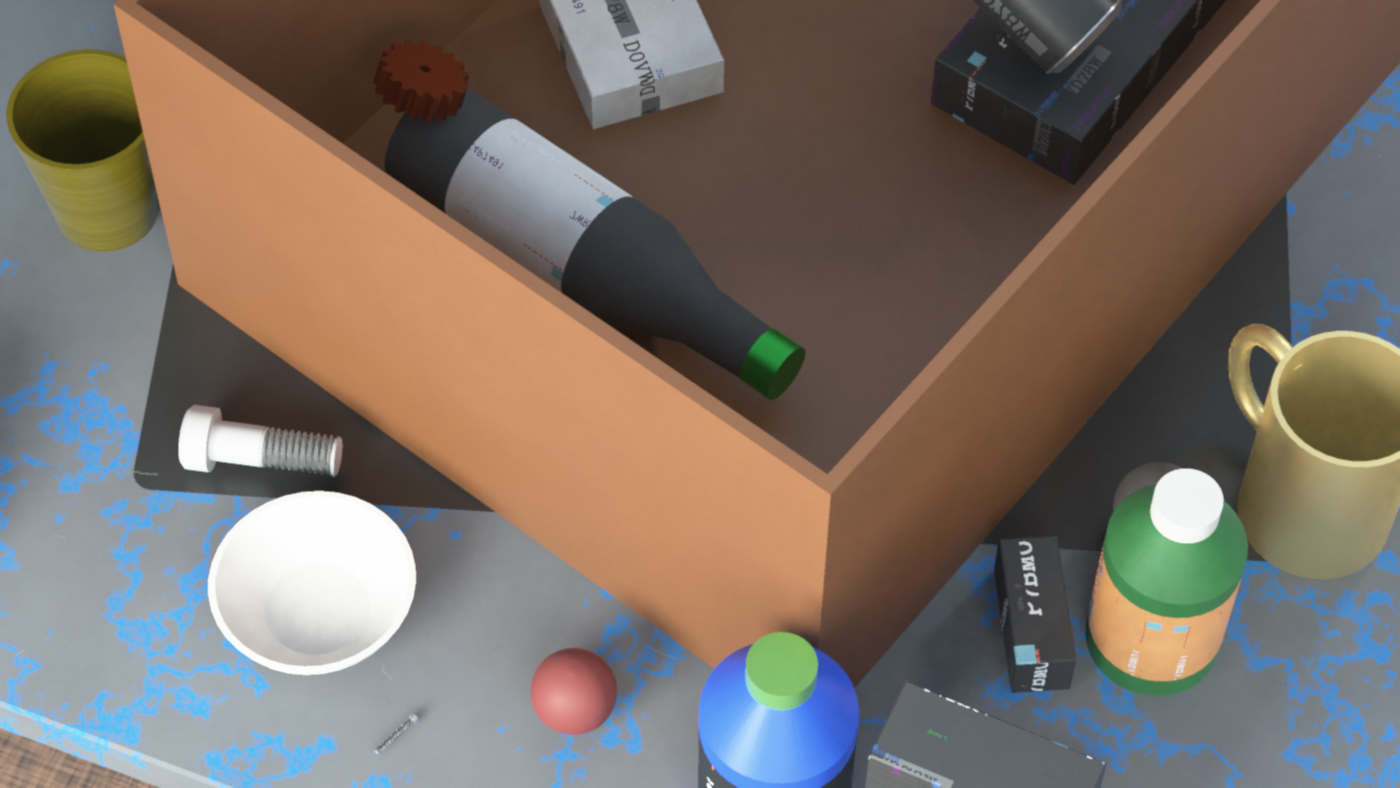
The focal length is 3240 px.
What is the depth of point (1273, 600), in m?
1.53
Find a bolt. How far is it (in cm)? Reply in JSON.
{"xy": [397, 733], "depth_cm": 148.3}
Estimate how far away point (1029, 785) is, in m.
1.29
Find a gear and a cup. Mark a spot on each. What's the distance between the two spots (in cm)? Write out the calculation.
Gear: pixel (421, 80), depth: about 158.1 cm
Cup: pixel (85, 129), depth: about 162.7 cm
Difference in the image plane: about 17.4 cm
Depth difference = 162.7 - 158.1 = 4.6 cm
Straight-line distance = sqrt(difference in the image plane^2 + depth difference^2) = sqrt(17.4^2 + 4.6^2) = 18.0 cm
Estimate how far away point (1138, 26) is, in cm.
165.7
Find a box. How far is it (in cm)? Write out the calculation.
Pixel: (1034, 614)
Edges: (1024, 538), (1045, 690)
Size in pixels = sqrt((1045 - 1024)^2 + (690 - 538)^2) = 153 px
Real size: about 7.2 cm
Distance from the camera = focal length * real size / size in pixels = 3240 * 7.2 / 153 = 152.5 cm
